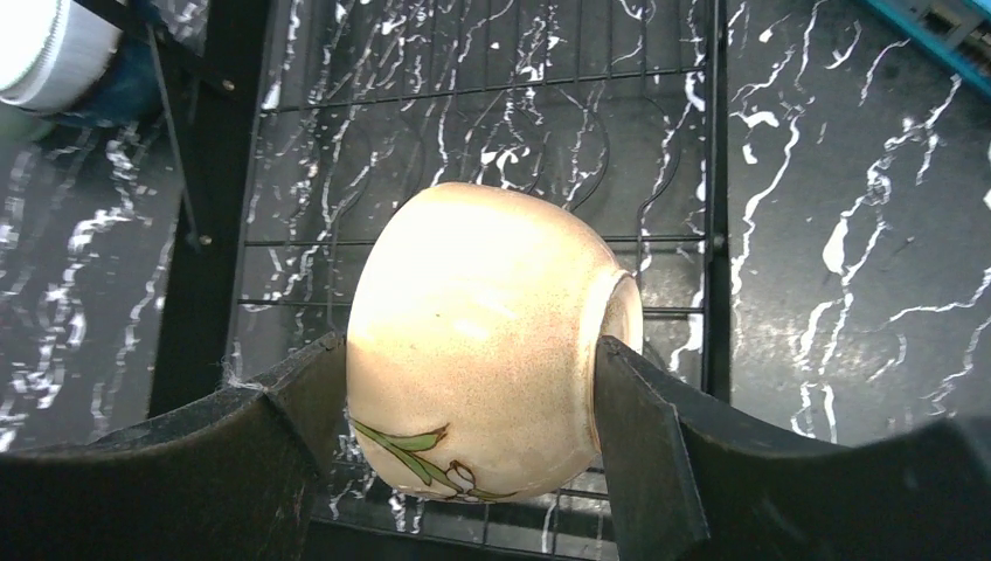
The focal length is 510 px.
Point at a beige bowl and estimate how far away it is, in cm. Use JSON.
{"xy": [497, 286], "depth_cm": 13.7}
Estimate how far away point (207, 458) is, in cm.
7.4
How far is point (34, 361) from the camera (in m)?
0.396
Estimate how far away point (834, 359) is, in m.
0.246
